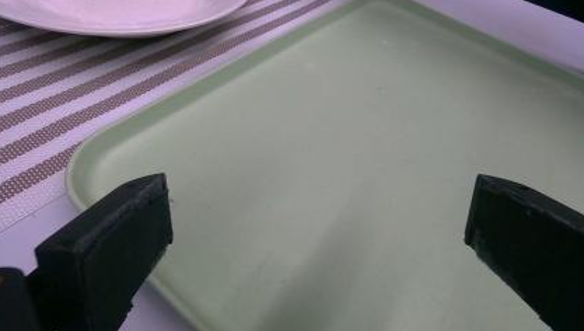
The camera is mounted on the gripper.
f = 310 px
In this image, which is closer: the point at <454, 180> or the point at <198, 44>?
the point at <454, 180>
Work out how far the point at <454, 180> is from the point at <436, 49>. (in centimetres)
16.9 centimeters
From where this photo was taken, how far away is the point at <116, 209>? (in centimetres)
6.5 centimeters
